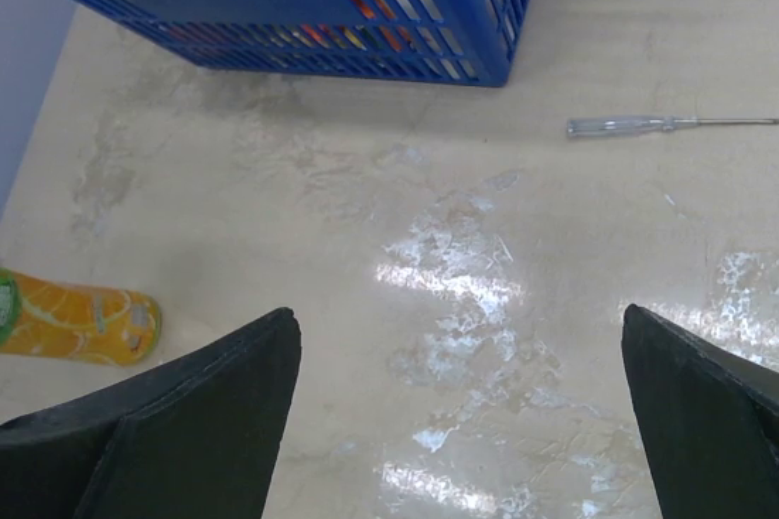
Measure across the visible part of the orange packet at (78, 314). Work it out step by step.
True span ~ 5.7 cm
Edge pixels: (74, 359), (82, 286)
Span in the image = sqrt((82 - 74)**2 + (359 - 286)**2) = 73 px
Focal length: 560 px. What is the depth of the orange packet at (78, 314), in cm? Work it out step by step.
Distance = focal length * true span / span in the image = 560 * 5.7 / 73 = 43.7 cm
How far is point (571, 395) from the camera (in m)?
0.355
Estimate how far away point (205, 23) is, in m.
0.421
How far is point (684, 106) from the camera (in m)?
0.375
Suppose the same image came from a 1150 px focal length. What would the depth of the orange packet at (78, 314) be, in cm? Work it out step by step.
Distance = focal length * true span / span in the image = 1150 * 5.7 / 73 = 89.8 cm
